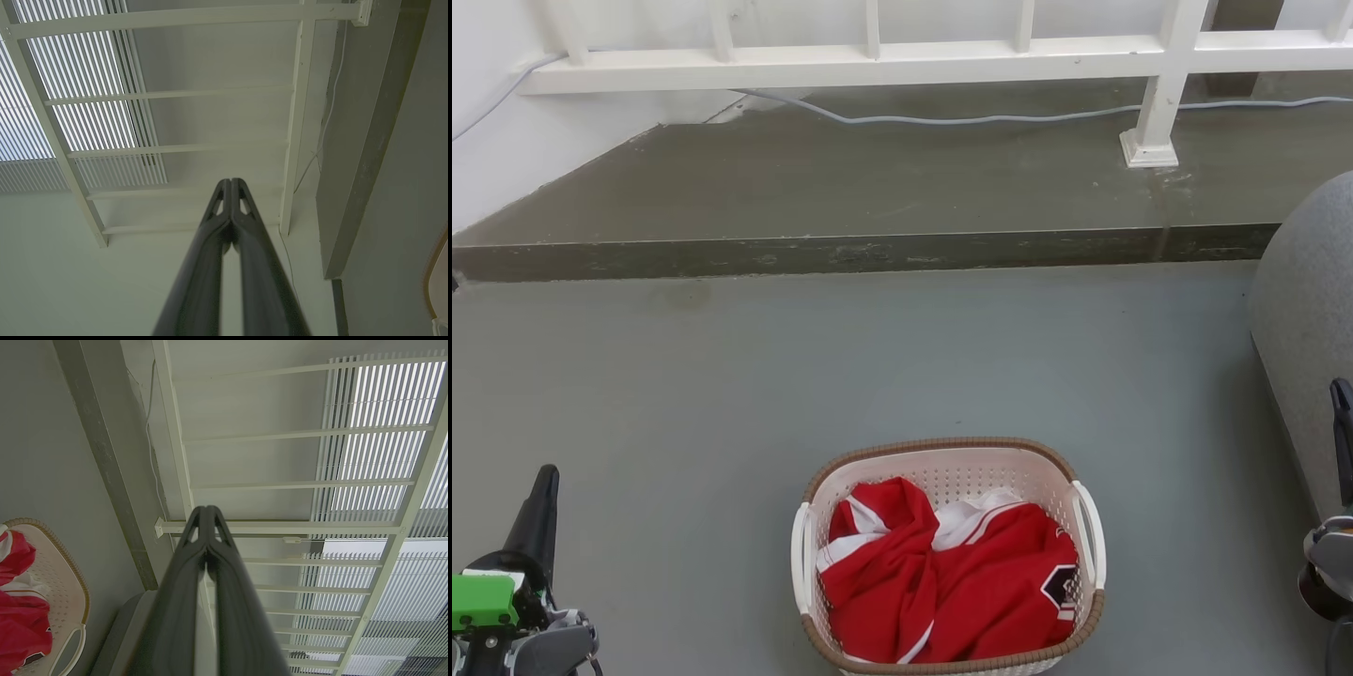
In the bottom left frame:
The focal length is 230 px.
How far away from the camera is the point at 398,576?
126.7cm

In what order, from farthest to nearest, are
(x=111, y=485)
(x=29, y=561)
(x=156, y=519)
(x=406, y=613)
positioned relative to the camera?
(x=406, y=613)
(x=156, y=519)
(x=111, y=485)
(x=29, y=561)

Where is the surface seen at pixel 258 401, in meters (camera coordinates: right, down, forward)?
(0.135, -0.419, 0.907)

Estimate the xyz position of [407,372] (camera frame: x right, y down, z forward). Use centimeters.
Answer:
(59.9, -44.2, 77.2)

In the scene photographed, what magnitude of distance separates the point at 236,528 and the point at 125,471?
49.3 centimetres

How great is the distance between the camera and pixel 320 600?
1.248m

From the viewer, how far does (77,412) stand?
0.580 meters

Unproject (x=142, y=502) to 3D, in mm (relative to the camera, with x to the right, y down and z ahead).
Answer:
(-311, -24, 836)

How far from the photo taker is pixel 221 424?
3.148ft

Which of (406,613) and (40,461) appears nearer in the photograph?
(40,461)

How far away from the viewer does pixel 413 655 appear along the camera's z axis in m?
1.634

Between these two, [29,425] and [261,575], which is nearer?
[29,425]

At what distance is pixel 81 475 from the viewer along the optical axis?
1.976 feet

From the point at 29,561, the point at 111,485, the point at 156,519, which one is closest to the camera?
the point at 29,561

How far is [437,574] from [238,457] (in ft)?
3.907

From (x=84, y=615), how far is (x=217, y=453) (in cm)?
79.7

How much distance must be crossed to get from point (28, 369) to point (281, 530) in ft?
3.034

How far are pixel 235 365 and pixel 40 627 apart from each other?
0.949 meters

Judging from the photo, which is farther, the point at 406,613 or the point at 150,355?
the point at 406,613

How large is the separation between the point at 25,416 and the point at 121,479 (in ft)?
1.011

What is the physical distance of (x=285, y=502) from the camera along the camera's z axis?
3.766 feet

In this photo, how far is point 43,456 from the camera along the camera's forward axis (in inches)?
18.65

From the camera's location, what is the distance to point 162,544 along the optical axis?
3.438 feet
